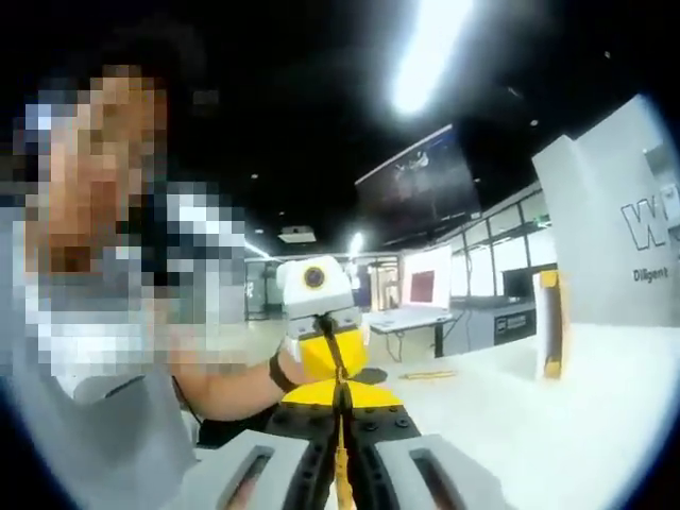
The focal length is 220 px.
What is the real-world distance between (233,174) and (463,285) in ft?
15.128

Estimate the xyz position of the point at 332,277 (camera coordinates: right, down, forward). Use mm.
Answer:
(-12, 4, 242)

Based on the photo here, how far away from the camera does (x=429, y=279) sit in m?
0.786

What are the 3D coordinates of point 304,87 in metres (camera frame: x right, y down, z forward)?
(-0.346, -1.675, 1.465)

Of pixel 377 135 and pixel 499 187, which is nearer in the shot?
pixel 377 135

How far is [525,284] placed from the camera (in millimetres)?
2582

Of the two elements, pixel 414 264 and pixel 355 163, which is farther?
pixel 355 163

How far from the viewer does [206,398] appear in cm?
28.6

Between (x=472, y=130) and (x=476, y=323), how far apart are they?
218.0 cm

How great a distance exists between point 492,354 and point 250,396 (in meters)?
0.678

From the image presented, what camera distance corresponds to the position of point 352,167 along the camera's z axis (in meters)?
2.674

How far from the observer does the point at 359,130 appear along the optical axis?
2.046 metres

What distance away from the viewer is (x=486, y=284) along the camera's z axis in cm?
371.6

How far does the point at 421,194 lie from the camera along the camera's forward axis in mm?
738

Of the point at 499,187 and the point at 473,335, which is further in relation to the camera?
the point at 499,187

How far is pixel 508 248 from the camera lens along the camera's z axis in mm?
3142

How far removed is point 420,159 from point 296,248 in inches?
162.76
